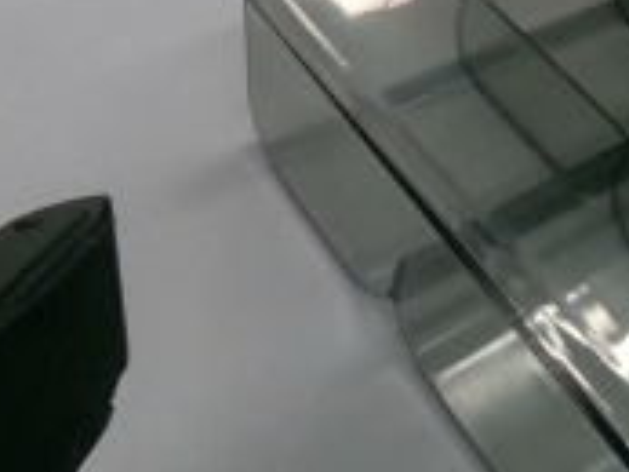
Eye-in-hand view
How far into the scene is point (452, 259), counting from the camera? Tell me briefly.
Looking through the camera, point (452, 259) is about 13 centimeters away.
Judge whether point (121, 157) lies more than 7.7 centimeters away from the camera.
Yes.
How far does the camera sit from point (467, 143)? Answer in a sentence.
From where the picture was taken, point (467, 143) is about 19 centimeters away.
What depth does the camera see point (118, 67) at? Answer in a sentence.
The distance from the camera to point (118, 67) comes out to 20 centimeters.
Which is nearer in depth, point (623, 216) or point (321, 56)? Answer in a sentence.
Between point (623, 216) and point (321, 56), the lens is nearest to point (321, 56).
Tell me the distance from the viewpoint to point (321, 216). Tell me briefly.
The range from the camera to point (321, 216) is 17 centimeters.
